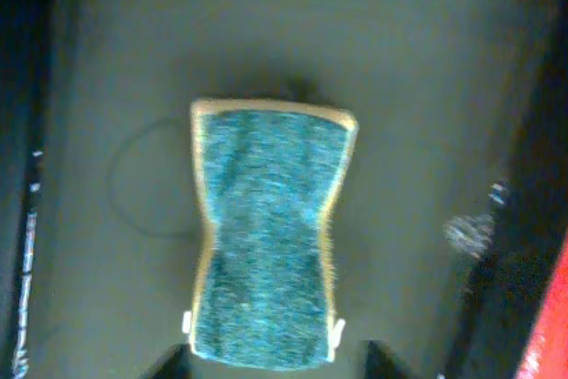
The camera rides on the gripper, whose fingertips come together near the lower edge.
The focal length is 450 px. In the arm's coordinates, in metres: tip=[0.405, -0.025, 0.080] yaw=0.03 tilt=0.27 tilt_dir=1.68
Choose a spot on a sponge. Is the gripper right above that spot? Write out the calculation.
Sponge: at (272, 145)
Spot straight below the gripper: (281, 274)
Offset right in the picture ≈ -0.003 m
Offset up in the picture ≈ 0.044 m
Picture right, in the arm's axes = (cos(yaw), sin(yaw)) = (cos(0.03), sin(0.03)) = (1.000, 0.030)
Picture up, in the arm's axes = (-sin(yaw), cos(yaw)) = (-0.030, 1.000)
Move = offset right × picture right + offset up × picture up = -0.003 × (1.000, 0.030) + 0.044 × (-0.030, 1.000) = (-0.004, 0.044) m
New position = tip + move = (0.405, -0.025) + (-0.004, 0.044) = (0.401, 0.019) m
Distance to move = √((-0.004)² + 0.044²) = 0.044 m
Lined up (within 0.02 m)? 0.044 ≥ 0.02, so no
